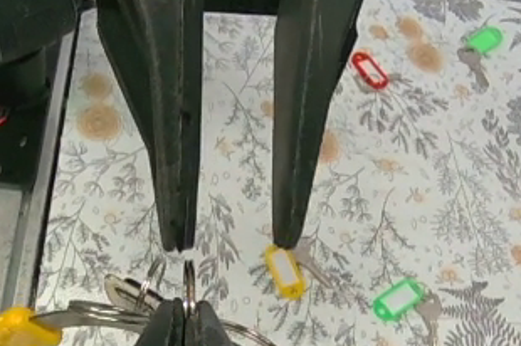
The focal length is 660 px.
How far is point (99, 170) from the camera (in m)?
0.558
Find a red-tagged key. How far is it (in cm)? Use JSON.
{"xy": [365, 64], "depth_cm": 66.5}
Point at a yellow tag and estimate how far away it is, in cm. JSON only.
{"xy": [283, 266], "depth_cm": 54.4}
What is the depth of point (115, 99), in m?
0.595
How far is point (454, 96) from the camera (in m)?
0.668
